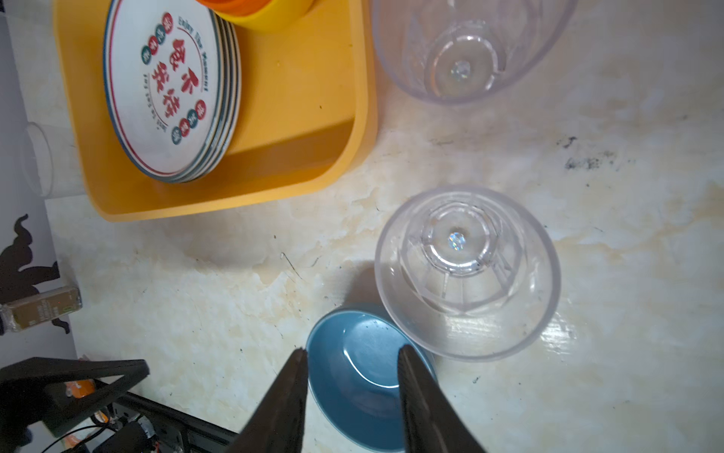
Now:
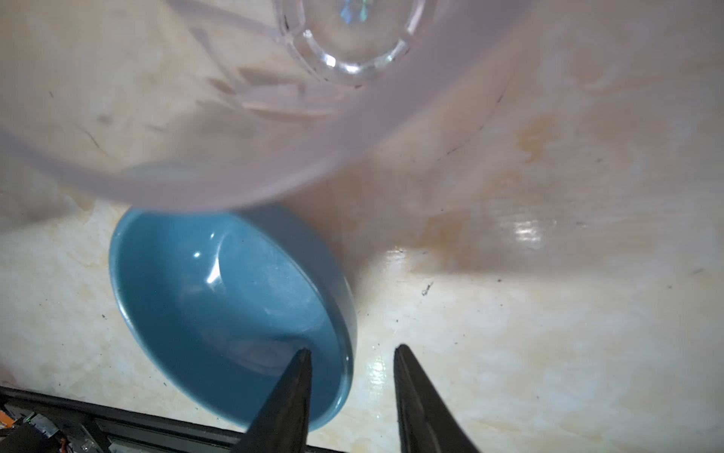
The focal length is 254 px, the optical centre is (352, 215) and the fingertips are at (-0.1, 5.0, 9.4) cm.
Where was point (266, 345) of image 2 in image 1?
[371, 395]
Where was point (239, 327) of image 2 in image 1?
[357, 383]
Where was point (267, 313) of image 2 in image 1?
[371, 375]
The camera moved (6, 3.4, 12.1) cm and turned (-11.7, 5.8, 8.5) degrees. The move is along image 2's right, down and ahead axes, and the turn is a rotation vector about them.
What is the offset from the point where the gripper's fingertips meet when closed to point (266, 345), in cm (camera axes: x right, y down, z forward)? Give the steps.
Same point in image 1: (371, 395)
Lens distortion: small
Without the rotation = (371, 395) rotated by (11.7, -5.8, -8.5) degrees = (364, 323)
Parallax in x = 364 - 266 = 98 px
Pixels from centre = 364 - 352 = 12 px
Depth = (focal length * move right - pixels from centre * move ahead) / parallax = (254 * 6 - 12 * 12.1) / 98 = (1524 - 145.2) / 98 = 1378.8 / 98 = 14.1 cm
Right of the camera ≈ -4.8 cm
Down from the camera ≈ 6.8 cm
Offset = (right, down, depth) - fingertips = (-4.8, 6.8, 14.1) - (-0.1, 5.0, 9.4) = (-4.7, 1.8, 4.7) cm
If I closed now, would that point be between the fingertips? no
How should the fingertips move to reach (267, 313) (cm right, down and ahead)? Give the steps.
Same point in image 1: (371, 375)
Lens distortion: small
Without the rotation = (371, 375) rotated by (11.7, -5.8, -8.5) degrees = (362, 307)
Parallax in x = 362 - 267 = 95 px
Pixels from centre = 362 - 352 = 10 px
Depth = (focal length * move right - pixels from centre * move ahead) / parallax = (254 * 6 - 10 * 12.1) / 95 = (1524 - 121) / 95 = 1403 / 95 = 14.8 cm
Right of the camera ≈ -4.9 cm
Down from the camera ≈ 5.4 cm
Offset = (right, down, depth) - fingertips = (-4.9, 5.4, 14.8) - (-0.1, 5.0, 9.4) = (-4.8, 0.4, 5.4) cm
If I closed now, would that point be between the fingertips? no
